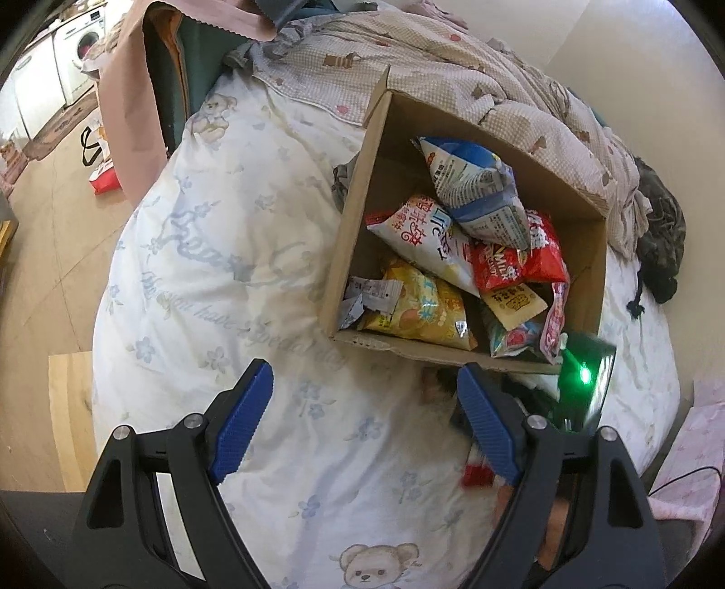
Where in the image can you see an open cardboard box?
(349,236)

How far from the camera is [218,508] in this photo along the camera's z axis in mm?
42

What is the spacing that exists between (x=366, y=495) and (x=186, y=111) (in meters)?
0.575

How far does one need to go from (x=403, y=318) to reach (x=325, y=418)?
10.5 cm

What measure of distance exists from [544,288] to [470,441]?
0.177 meters

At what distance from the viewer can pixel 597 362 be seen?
124 mm

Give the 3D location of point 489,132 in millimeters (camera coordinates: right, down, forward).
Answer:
(102, -128, 184)

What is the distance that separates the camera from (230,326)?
21.8cm

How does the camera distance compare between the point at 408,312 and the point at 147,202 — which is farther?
the point at 147,202

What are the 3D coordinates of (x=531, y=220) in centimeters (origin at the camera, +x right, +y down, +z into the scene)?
(15.7, -6.6, 22.4)

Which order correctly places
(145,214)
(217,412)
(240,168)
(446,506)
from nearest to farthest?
(217,412) < (446,506) < (145,214) < (240,168)

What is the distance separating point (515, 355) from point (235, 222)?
12.48 inches

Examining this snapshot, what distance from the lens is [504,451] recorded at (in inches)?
2.50

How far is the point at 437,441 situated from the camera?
0.749 ft

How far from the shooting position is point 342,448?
0.203 metres

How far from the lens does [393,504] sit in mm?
189

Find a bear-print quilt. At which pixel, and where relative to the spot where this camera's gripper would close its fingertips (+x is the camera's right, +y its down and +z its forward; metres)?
[235,254], offset (-0.125, -0.069, 0.120)

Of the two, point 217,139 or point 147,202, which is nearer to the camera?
point 147,202

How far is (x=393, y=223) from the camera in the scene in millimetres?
211
